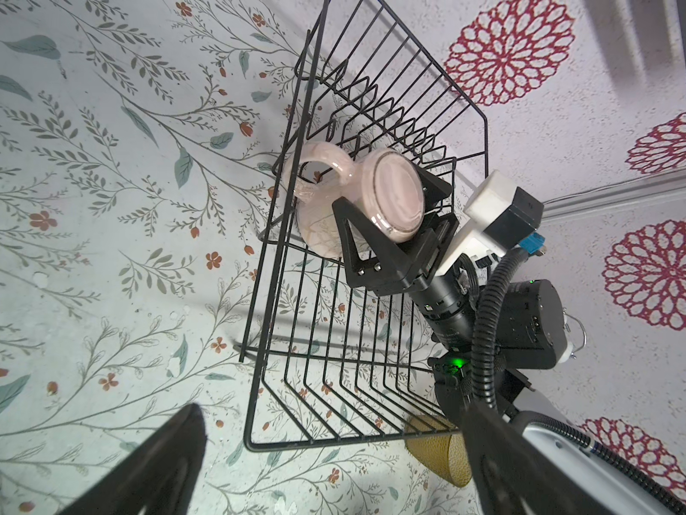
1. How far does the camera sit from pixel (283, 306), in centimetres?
33.7 centimetres
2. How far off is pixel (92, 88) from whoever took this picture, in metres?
0.248 metres
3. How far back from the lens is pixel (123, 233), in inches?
9.8 inches
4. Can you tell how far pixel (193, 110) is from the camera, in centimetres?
30.1 centimetres
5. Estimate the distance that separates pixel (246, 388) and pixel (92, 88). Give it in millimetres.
296 millimetres
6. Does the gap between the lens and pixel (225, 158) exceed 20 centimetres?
Yes
